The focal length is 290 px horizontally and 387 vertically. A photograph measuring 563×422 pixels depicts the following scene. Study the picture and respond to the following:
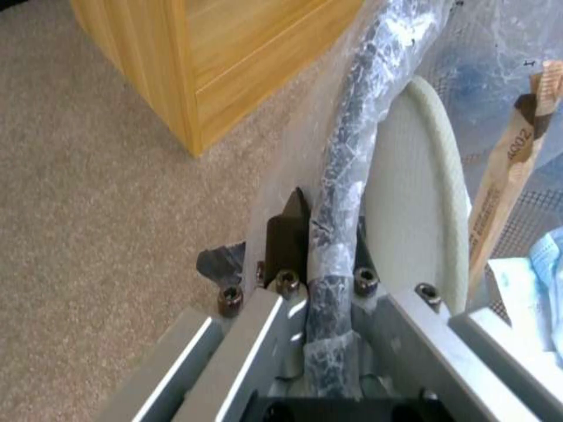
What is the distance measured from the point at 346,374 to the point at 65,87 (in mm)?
614

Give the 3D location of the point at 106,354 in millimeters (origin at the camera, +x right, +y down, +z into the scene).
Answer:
(-201, 125, 330)

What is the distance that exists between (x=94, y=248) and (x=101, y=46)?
0.330 m

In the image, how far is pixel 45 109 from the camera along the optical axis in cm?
48.0

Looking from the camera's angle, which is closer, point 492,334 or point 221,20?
point 492,334

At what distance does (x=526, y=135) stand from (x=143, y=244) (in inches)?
15.96

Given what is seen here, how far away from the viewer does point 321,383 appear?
8.8 cm

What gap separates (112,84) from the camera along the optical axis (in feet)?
1.720

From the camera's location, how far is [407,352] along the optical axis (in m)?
0.079

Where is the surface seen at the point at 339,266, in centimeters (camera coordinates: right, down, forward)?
(1.8, 1.3, 9.0)

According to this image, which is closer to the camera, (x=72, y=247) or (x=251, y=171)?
(x=72, y=247)

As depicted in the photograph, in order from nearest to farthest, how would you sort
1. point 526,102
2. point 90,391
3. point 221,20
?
point 526,102
point 90,391
point 221,20

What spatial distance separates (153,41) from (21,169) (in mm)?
248

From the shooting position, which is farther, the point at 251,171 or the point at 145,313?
the point at 251,171

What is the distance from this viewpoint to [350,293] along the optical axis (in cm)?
9.3

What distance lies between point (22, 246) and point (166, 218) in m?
0.179

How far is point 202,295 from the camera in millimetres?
373

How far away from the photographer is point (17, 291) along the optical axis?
0.348 metres

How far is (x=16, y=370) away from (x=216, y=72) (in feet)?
1.191

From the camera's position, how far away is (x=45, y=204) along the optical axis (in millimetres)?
403

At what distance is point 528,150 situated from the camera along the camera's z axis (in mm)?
118

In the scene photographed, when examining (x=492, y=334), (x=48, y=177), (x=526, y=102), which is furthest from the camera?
(x=48, y=177)

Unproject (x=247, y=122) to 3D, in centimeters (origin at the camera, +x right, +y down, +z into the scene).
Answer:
(-5.9, -11.9, 51.9)
